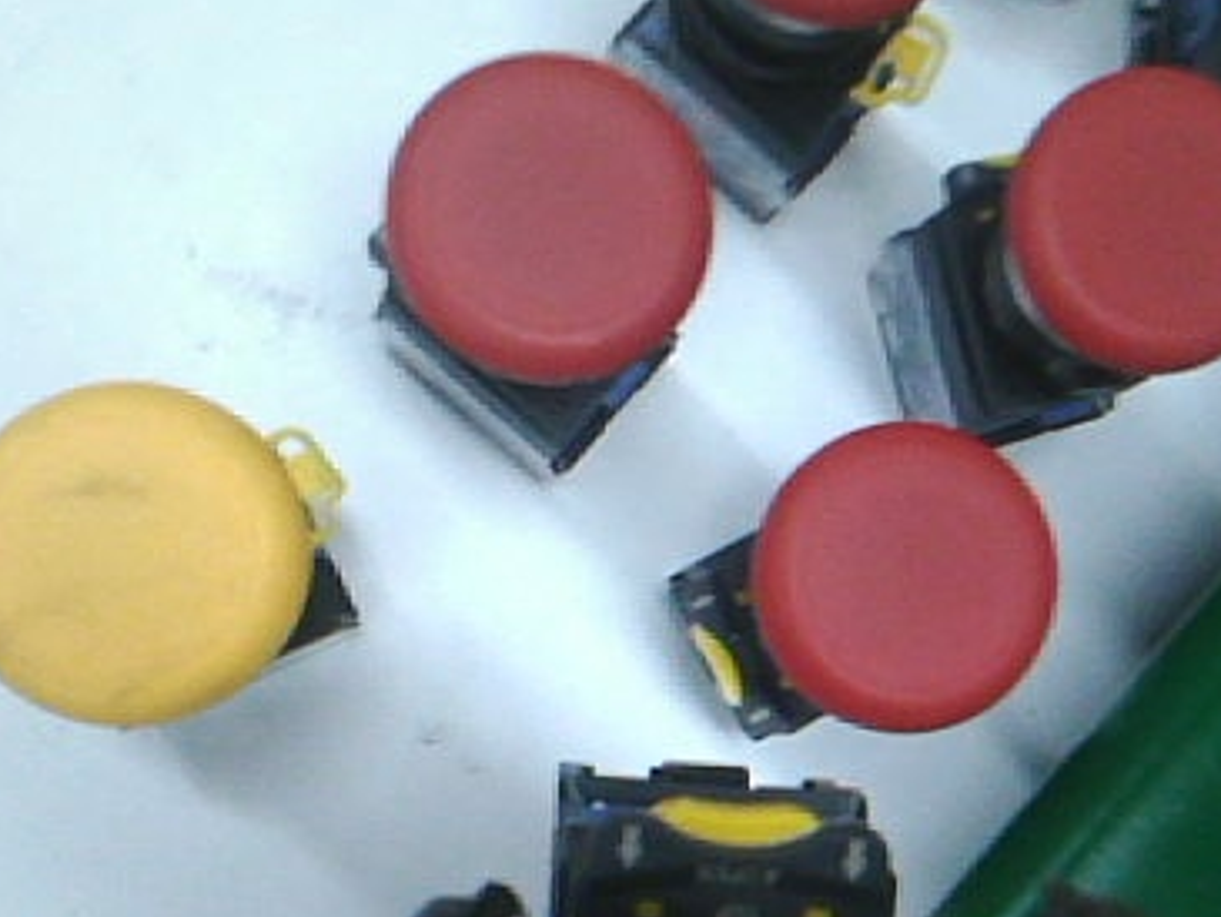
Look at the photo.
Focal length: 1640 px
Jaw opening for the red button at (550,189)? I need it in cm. I'd put it at 3.8 centimetres.
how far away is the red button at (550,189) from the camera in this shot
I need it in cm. Looks like 19.2 centimetres.
